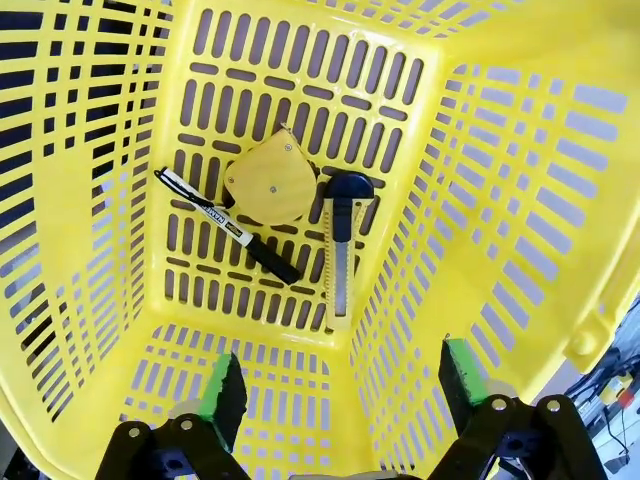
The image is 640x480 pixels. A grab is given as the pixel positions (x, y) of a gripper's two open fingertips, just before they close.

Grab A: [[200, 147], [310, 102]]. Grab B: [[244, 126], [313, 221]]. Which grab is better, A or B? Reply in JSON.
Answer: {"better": "B", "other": "slips"}

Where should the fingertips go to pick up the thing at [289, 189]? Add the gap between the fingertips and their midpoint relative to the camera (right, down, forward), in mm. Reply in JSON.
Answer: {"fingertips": [[231, 205], [322, 150]], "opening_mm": 80, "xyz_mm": [-32, -47, 258]}

